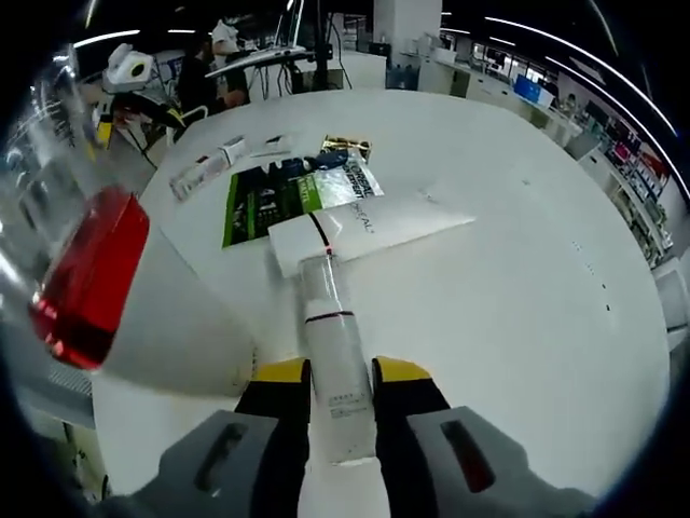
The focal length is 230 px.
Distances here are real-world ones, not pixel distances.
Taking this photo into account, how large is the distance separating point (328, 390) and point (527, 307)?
17.3cm

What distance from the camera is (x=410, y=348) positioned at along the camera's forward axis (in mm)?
133

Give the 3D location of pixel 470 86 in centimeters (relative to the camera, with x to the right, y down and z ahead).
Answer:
(154.8, -207.7, 182.5)

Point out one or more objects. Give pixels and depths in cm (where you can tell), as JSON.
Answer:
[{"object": "red band", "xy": [81, 270]}, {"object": "white bottle", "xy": [332, 372], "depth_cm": 9.8}, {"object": "bench", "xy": [518, 270], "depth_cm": 16.5}, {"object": "white tube", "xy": [367, 229], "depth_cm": 15.7}, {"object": "green-and-black sachet", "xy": [286, 189], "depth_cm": 21.9}]

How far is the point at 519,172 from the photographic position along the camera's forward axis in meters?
0.27

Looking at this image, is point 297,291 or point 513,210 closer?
point 297,291

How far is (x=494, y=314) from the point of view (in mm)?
142

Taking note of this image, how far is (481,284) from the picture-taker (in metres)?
0.16

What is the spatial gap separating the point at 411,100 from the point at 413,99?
0.066 feet

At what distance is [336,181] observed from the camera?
0.23m

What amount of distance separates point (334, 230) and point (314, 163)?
132mm

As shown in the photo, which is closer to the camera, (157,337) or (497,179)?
(157,337)

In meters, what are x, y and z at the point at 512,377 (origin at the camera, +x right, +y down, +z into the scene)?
(0.122, 0.086, 0.112)

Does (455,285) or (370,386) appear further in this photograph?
(455,285)

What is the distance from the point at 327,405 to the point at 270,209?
0.17 m

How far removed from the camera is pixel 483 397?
0.11 m

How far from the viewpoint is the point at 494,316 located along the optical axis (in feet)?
0.46

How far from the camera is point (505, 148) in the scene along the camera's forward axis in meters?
0.32
